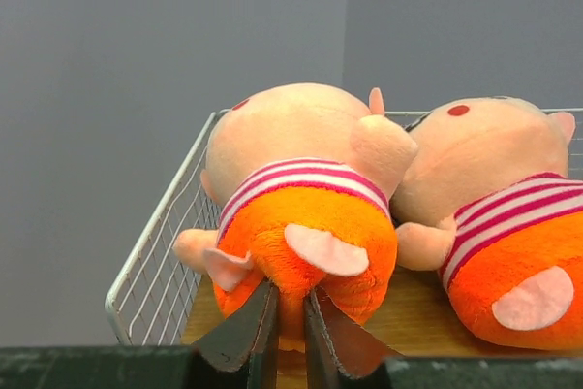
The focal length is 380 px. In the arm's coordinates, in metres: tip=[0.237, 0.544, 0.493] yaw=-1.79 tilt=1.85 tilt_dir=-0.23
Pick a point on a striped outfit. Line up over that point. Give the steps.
Striped outfit: at (545, 196)
Where the gripper would land: (290, 284)
Offset right in the picture ≈ 0.120 m
Offset up in the picture ≈ 0.043 m
Picture right, in the arm's axes = (cos(yaw), sin(yaw)) = (cos(-1.79), sin(-1.79)) = (-0.217, -0.976)
Picture up, in the arm's axes = (-sin(yaw), cos(yaw)) = (0.976, -0.217)
Move = offset right × picture right + offset up × picture up = 0.120 × (-0.217, -0.976) + 0.043 × (0.976, -0.217) = (0.016, -0.126) m
Goal = tip + move = (0.237, 0.544) + (0.016, -0.126) = (0.253, 0.418) m
Distance to move = √(0.016² + (-0.126)²) = 0.127 m
Lined up before the move (within 0.02 m)? 0.127 ≥ 0.02, so no
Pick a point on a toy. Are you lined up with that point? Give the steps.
Toy: at (487, 206)
Where the gripper would land: (290, 284)
Offset right in the picture ≈ 0.097 m
Offset up in the picture ≈ 0.050 m
Picture right, in the arm's axes = (cos(yaw), sin(yaw)) = (cos(-1.79), sin(-1.79)) = (-0.217, -0.976)
Picture up, in the arm's axes = (-sin(yaw), cos(yaw)) = (0.976, -0.217)
Move = offset right × picture right + offset up × picture up = 0.097 × (-0.217, -0.976) + 0.050 × (0.976, -0.217) = (0.028, -0.106) m
Goal = tip + move = (0.237, 0.544) + (0.028, -0.106) = (0.265, 0.438) m
Distance to move = √(0.028² + (-0.106)²) = 0.110 m
Lined up (within 0.02 m)? 0.110 ≥ 0.02, so no
